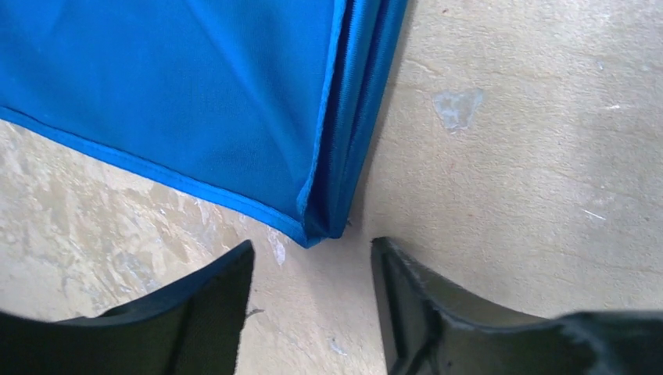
Operator: the depth at the point at (183, 293)?
(A) 0.088 metres (B) 0.031 metres (C) 0.052 metres (D) 0.147 metres
Robot: A
Operator: Estimate how far from the lens the napkin at (195, 94) is.
(A) 0.293 metres (B) 0.153 metres (C) 0.561 metres (D) 1.075 metres
Robot: B
Operator: Order the point at (353, 76) and the point at (239, 165) by distance to the camera: which is closest?
(A) the point at (353, 76) (B) the point at (239, 165)
Robot: A
Operator: Guess how far the point at (449, 255) is from the lens.
(A) 0.272 metres (B) 0.145 metres (C) 0.510 metres (D) 0.957 metres
Robot: B
Operator: Between the napkin at (195, 94) and the point at (632, 72), how far is it?
(A) 0.248 metres (B) 0.167 metres
Robot: B
